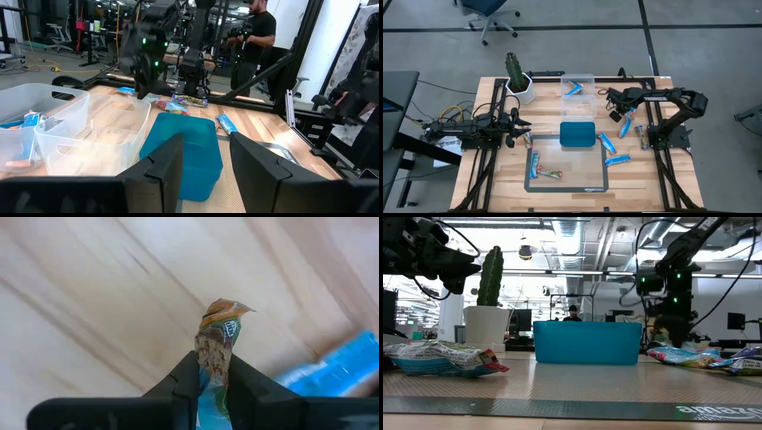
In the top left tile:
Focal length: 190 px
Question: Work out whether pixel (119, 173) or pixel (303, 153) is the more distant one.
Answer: pixel (303, 153)

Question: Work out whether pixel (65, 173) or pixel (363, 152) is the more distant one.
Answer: pixel (363, 152)

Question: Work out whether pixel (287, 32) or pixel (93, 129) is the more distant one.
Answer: pixel (287, 32)

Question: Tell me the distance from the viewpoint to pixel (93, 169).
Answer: 31.8 centimeters

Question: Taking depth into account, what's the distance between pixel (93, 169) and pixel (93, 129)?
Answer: 15.5 centimeters

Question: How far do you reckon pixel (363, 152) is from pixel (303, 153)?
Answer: 202.8 centimeters

